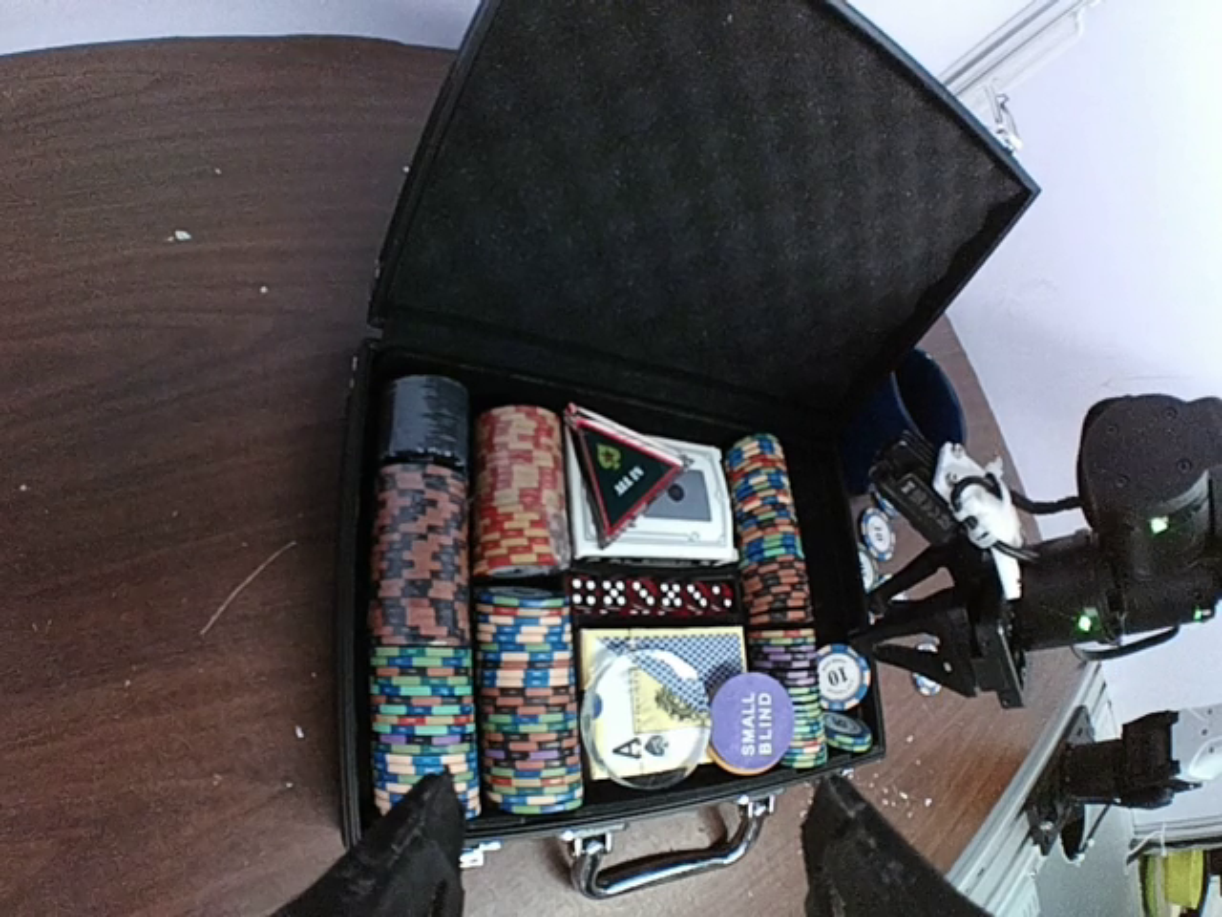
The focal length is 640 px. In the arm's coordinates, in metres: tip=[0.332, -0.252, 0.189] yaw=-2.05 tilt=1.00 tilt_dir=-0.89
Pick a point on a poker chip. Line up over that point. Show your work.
Poker chip: pixel (842, 667)
Going straight down, the gripper lands at: (401, 774)
Offset right in the picture ≈ 0.244 m
Offset up in the picture ≈ 0.064 m
Picture right, in the arm's axes = (cos(yaw), sin(yaw)) = (cos(-2.05), sin(-2.05)) = (-0.461, -0.887)
Picture up, in the arm's axes = (-sin(yaw), cos(yaw)) = (0.887, -0.461)
Move = offset right × picture right + offset up × picture up = 0.244 × (-0.461, -0.887) + 0.064 × (0.887, -0.461) = (-0.056, -0.246) m
Target = tip + move = (0.332, -0.252) + (-0.056, -0.246) = (0.276, -0.498) m
Distance to move = √((-0.056)² + (-0.246)²) = 0.252 m
Lined up already (within 0.02 m)? 0.252 ≥ 0.02, so no
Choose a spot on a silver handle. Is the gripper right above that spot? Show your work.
Silver handle: pixel (663, 868)
Going straight down, the gripper lands at: (401, 774)
Offset right in the picture ≈ 0.124 m
Offset up in the picture ≈ -0.041 m
Picture right, in the arm's axes = (cos(yaw), sin(yaw)) = (cos(-2.05), sin(-2.05)) = (-0.461, -0.887)
Picture up, in the arm's axes = (-sin(yaw), cos(yaw)) = (0.887, -0.461)
Move = offset right × picture right + offset up × picture up = 0.124 × (-0.461, -0.887) + (-0.041) × (0.887, -0.461) = (-0.094, -0.091) m
Target = tip + move = (0.332, -0.252) + (-0.094, -0.091) = (0.238, -0.343) m
Distance to move = √((-0.094)² + (-0.091)²) = 0.131 m
Lined up (within 0.02 m)? 0.131 ≥ 0.02, so no
